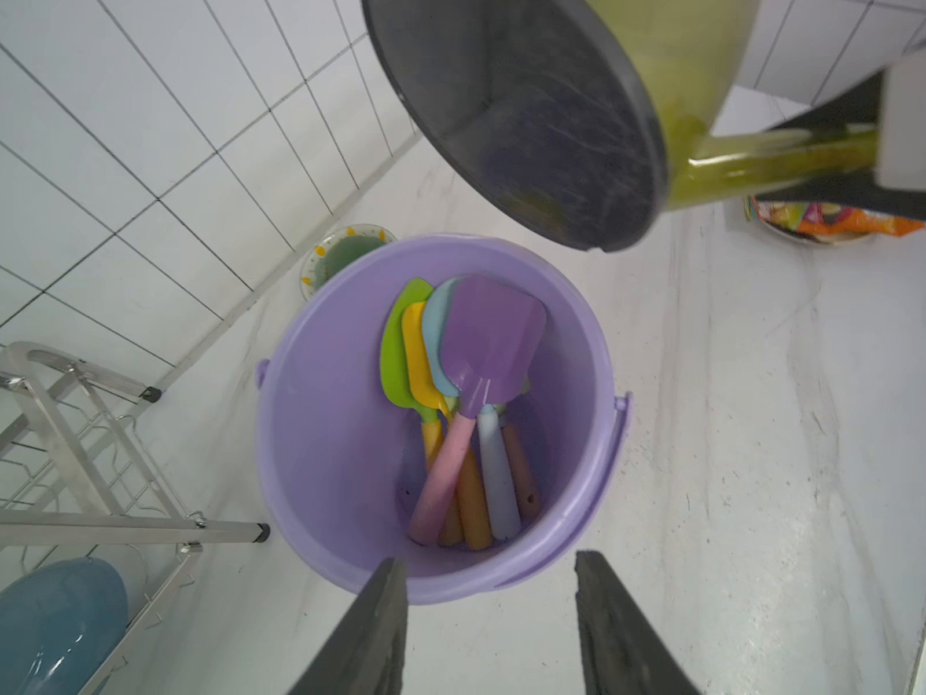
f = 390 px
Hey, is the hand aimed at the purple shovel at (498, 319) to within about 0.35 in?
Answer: No
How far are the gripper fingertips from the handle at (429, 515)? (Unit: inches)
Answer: I'd put it at 8.6 in.
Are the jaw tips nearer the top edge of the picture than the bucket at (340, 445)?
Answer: No.
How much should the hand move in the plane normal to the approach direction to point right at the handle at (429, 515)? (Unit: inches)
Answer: Aligning the claw with the handle at (429, 515) in the gripper's own frame takes 1.4 in left and 6.0 in down.
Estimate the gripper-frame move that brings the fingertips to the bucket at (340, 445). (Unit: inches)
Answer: Move 3.9 in left, 3.8 in down and 6.3 in forward.
